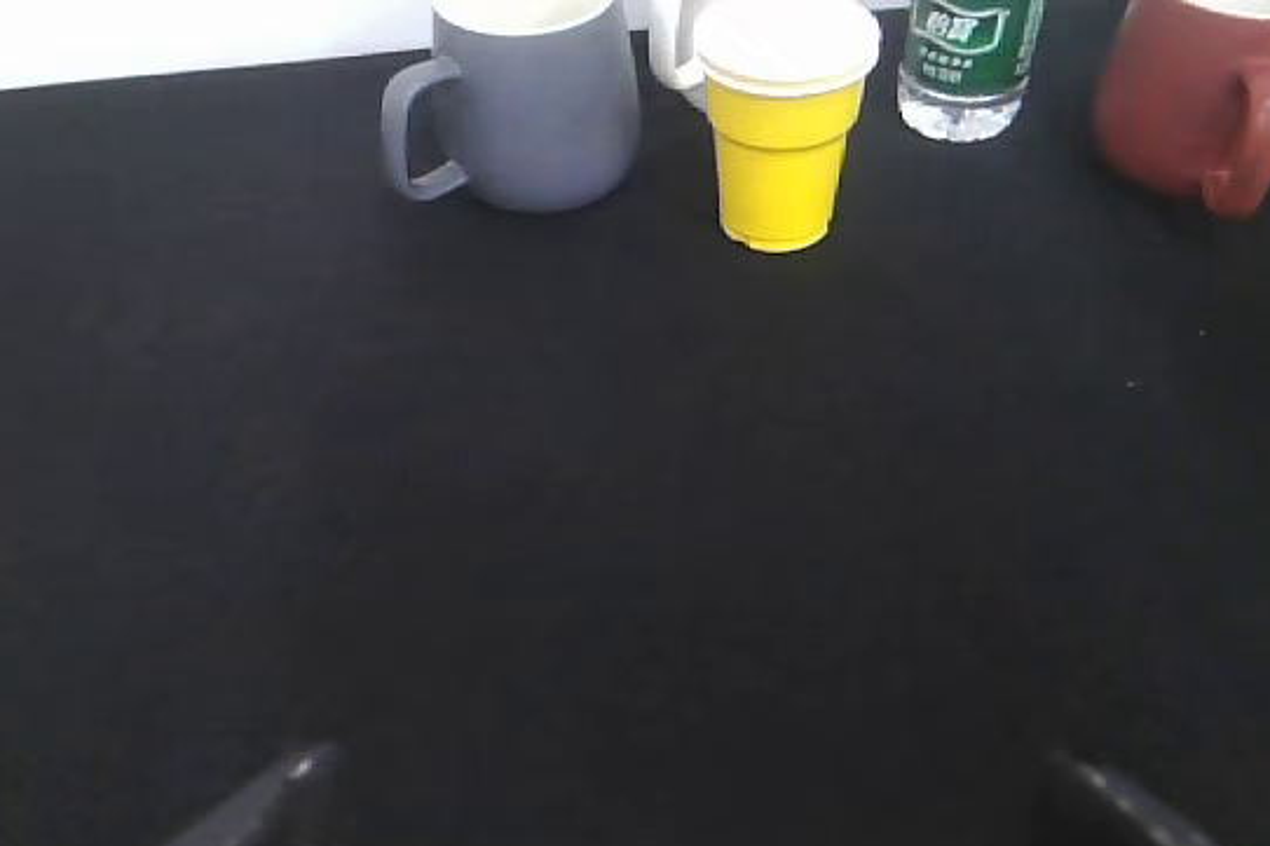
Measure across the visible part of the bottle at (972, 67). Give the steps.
True span ≈ 5.5 cm
Edges: (904, 59), (1027, 75)
Span in the image = √((1027 - 904)² + (75 - 59)²) = 124 px
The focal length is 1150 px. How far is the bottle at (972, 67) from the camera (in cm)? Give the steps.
Distance = focal length × true span / span in the image = 1150 × 5.5 / 124 = 51.0 cm
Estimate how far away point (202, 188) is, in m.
0.523
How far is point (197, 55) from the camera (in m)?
0.604
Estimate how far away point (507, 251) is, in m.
0.484
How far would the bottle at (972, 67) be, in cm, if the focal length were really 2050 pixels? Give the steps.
Distance = focal length × true span / span in the image = 2050 × 5.5 / 124 = 90.9 cm
